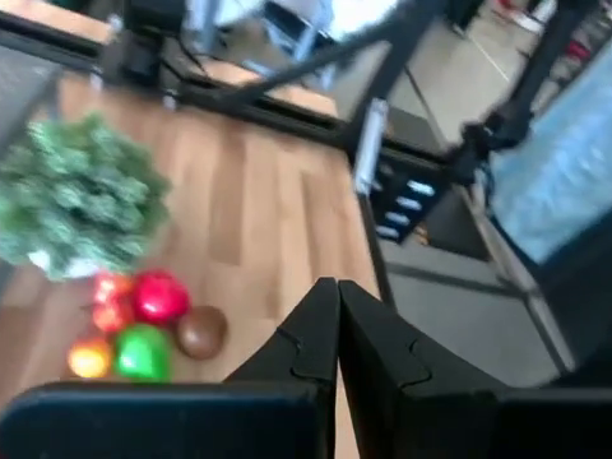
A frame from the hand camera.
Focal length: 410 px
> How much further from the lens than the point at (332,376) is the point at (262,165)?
561 mm
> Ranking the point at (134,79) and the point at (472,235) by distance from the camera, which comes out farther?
The point at (472,235)
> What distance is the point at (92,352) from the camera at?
326 mm
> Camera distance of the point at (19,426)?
34 mm
